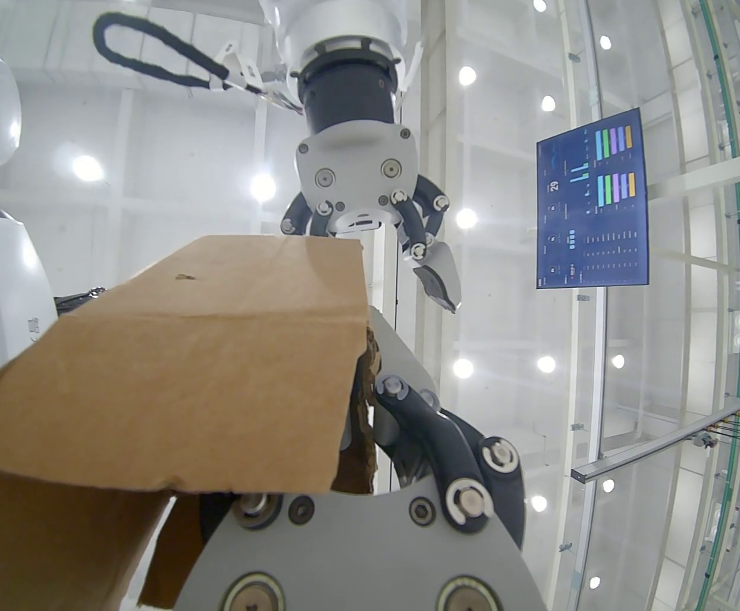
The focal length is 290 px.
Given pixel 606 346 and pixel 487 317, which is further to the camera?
pixel 487 317

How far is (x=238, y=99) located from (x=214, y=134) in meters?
0.807

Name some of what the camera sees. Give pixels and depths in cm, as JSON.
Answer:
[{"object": "carton", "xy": [181, 360], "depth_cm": 6.0}]

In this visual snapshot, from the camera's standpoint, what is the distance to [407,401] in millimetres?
83

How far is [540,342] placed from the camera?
14.550 ft

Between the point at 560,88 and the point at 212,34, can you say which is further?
the point at 212,34

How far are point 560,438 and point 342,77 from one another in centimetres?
539.6

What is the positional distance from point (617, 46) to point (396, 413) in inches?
245.22

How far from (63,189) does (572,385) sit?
28.582ft

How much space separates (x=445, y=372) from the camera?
16.110 ft

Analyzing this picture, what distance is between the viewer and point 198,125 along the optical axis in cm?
501.7

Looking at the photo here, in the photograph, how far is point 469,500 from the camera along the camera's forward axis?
6.0cm

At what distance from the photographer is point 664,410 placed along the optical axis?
3.660 meters

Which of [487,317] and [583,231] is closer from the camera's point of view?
[583,231]

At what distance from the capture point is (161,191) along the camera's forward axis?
16.315ft

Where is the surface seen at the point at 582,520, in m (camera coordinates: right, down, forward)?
(3.004, 3.026, 3.761)

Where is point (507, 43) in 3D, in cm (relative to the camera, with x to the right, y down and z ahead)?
(219.2, -416.2, 437.5)

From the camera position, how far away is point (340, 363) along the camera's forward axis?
6.2 cm
